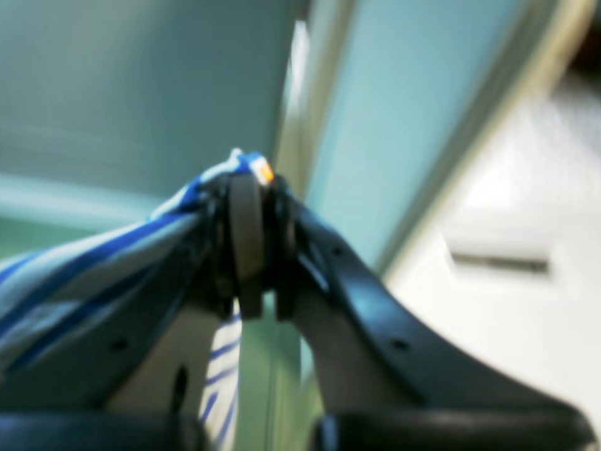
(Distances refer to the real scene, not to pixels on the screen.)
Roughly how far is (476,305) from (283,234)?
59.8 centimetres

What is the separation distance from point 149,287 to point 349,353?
0.142 ft

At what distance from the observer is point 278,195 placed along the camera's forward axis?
4.09 inches

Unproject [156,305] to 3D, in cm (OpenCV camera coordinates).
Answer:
(-2.8, 1.6, 6.5)

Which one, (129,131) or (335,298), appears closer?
(335,298)

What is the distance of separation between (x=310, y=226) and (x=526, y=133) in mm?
1222

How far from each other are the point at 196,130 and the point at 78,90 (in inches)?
5.97

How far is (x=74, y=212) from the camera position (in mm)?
521

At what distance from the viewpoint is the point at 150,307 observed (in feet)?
0.212

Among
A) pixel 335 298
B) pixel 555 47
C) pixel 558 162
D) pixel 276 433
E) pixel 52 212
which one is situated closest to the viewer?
pixel 335 298

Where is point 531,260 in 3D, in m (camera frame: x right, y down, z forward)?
(0.440, 0.067, 0.711)

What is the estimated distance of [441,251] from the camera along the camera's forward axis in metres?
0.671

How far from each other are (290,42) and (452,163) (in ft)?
0.868

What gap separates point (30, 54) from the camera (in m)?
0.365

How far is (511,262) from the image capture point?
69.5 centimetres

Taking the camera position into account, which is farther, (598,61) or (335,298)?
(598,61)

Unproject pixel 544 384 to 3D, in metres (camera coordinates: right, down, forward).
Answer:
(0.347, 0.228, 0.527)

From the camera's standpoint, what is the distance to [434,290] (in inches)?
23.64

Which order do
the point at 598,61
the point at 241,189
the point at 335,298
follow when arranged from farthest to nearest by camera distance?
the point at 598,61
the point at 241,189
the point at 335,298

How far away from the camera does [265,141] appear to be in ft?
1.531

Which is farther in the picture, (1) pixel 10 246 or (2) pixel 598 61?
(2) pixel 598 61

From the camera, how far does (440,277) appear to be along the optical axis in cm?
62.4

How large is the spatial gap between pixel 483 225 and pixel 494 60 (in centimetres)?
66.6
